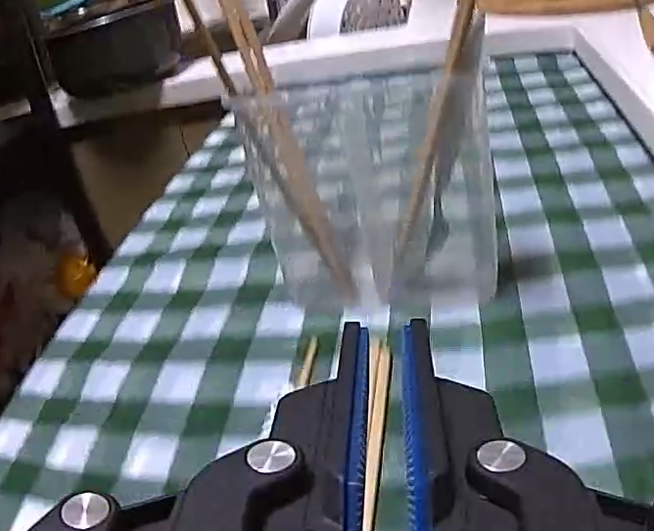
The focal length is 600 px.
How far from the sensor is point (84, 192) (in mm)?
981

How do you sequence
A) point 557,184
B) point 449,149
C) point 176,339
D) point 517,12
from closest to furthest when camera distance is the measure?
point 449,149 < point 176,339 < point 557,184 < point 517,12

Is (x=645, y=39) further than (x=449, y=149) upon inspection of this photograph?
Yes

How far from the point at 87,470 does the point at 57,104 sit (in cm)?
75.9

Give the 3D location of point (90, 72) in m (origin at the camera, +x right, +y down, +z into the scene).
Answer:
(-0.347, -0.268, 0.790)

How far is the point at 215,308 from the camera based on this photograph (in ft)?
1.422

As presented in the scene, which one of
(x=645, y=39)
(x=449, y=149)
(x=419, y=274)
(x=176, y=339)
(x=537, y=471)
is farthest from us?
(x=645, y=39)

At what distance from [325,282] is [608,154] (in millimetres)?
296

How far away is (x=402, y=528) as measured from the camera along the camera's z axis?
256 mm

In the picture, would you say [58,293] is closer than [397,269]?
No

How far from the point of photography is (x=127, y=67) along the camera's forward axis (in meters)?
0.803

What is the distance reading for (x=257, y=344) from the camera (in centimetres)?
38.9

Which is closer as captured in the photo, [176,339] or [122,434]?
[122,434]

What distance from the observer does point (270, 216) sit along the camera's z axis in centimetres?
38.0

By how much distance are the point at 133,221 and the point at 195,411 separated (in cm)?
72.8

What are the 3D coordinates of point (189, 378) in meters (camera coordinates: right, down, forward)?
(-0.088, 0.073, 0.374)

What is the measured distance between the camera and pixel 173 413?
0.350m

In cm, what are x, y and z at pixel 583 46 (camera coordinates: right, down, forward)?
(31.3, -26.5, 65.2)

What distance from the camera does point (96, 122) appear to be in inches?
35.83

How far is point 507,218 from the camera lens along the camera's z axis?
17.51 inches

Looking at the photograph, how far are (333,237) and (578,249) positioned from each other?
0.171 m

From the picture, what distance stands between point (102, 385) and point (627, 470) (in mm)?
321

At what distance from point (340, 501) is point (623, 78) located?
0.545 m
